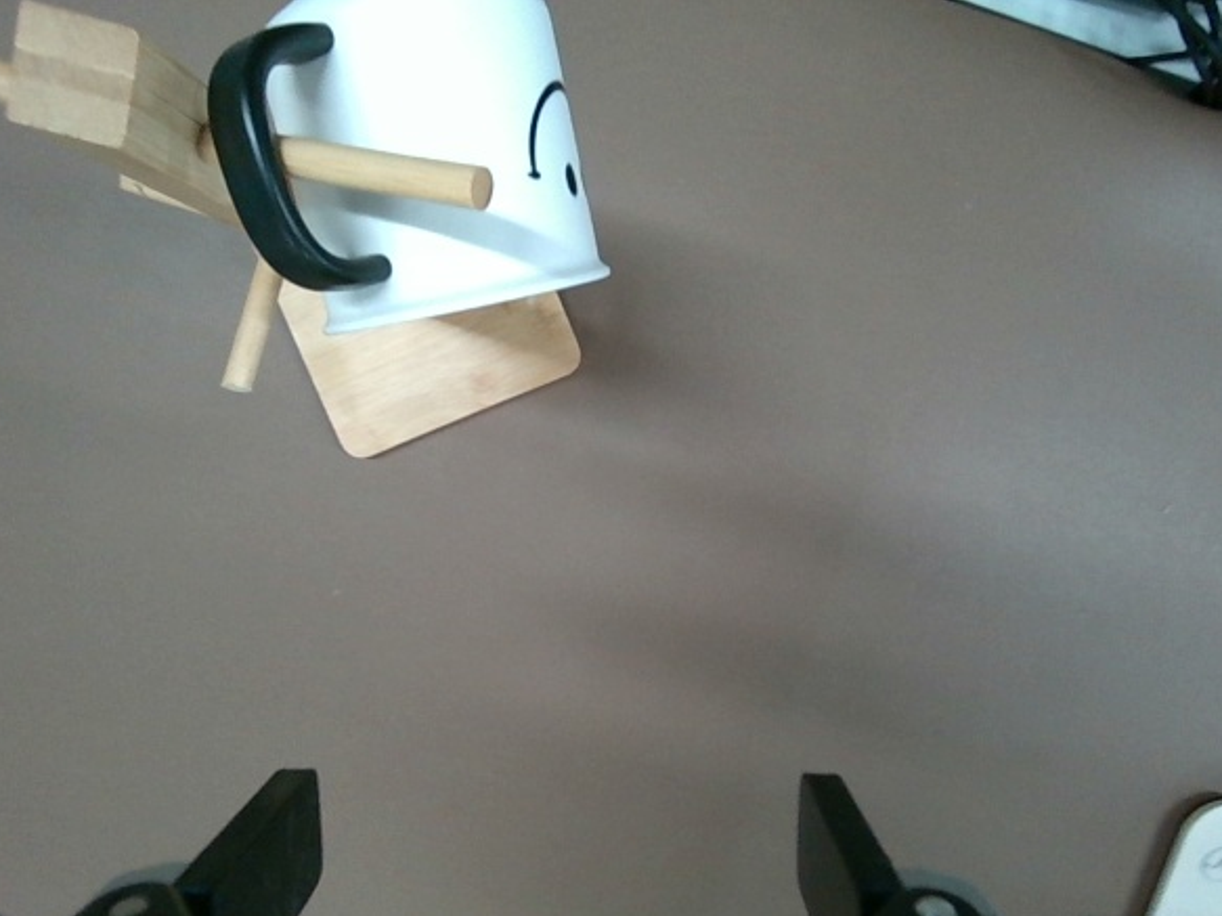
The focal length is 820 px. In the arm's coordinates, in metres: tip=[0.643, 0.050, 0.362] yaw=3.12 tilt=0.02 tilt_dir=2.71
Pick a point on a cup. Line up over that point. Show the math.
Cup: at (426, 86)
Going straight down, the gripper lands at: (586, 552)
Gap right in the image ≈ -0.034 m
Gap up in the image ≈ 0.166 m
Image right, in the arm's axes = (cos(yaw), sin(yaw)) = (cos(3.12), sin(3.12)) = (-1.000, 0.022)
Image up, in the arm's axes = (-sin(yaw), cos(yaw)) = (-0.022, -1.000)
Move = gap right × image right + gap up × image up = -0.034 × (-1.000, 0.022) + 0.166 × (-0.022, -1.000) = (0.030, -0.167) m
New position = tip + move = (0.643, 0.050) + (0.030, -0.167) = (0.673, -0.117) m
Distance to move = √(0.030² + (-0.167)²) = 0.170 m
Lined up to begin with (within 0.02 m)? 0.170 ≥ 0.02, so no
